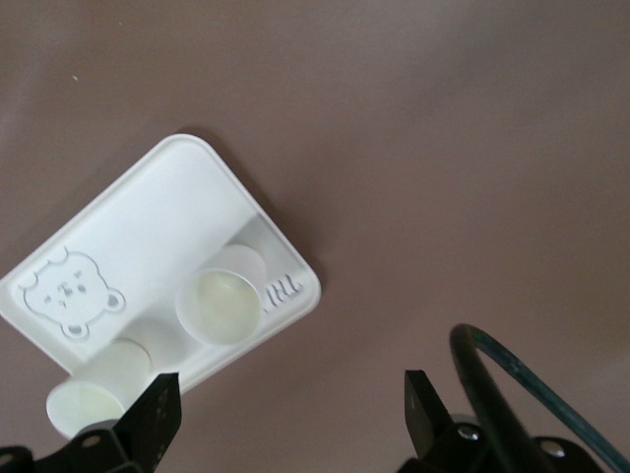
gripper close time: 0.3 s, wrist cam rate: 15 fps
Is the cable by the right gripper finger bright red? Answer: No, that cable is dark, a blackish green.
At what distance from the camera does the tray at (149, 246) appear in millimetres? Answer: From the viewpoint of this photo, the tray at (149, 246) is 386 millimeters away.
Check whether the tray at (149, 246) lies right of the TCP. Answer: No.
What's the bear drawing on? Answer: The white tray
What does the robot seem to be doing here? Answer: It seems to be moving white cups onto or off a tray.
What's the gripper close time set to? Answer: The gripper close time is 0.3 s.
